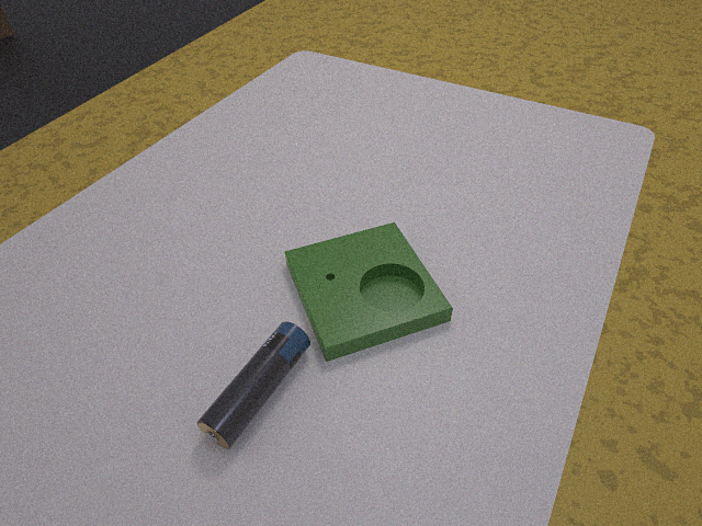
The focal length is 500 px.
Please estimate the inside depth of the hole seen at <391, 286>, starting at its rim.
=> 11 millimetres
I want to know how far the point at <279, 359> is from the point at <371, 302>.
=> 75 millimetres
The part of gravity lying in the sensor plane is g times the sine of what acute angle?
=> 45 deg
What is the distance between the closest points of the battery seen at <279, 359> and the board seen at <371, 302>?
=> 6 millimetres
